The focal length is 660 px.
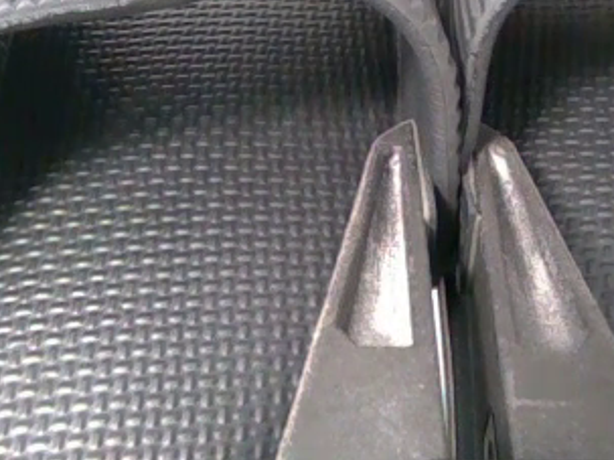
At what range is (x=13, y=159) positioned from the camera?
14.8 centimetres

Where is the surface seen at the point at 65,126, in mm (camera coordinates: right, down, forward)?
(-52, -23, 153)

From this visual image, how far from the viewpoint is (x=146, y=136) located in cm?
15.2

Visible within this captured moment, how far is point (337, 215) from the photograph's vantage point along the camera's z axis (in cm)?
13.7

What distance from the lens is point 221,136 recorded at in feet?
0.498

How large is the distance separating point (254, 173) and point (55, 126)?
45mm

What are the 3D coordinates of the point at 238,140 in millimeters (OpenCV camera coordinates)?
(-15, -20, 151)

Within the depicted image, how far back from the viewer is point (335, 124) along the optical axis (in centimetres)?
15.1

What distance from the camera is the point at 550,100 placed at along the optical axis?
0.146 meters

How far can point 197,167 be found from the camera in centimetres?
14.8

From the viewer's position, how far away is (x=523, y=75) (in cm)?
14.8

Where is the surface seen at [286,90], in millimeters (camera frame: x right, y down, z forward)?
(-4, -33, 155)

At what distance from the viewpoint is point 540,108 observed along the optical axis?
0.475ft
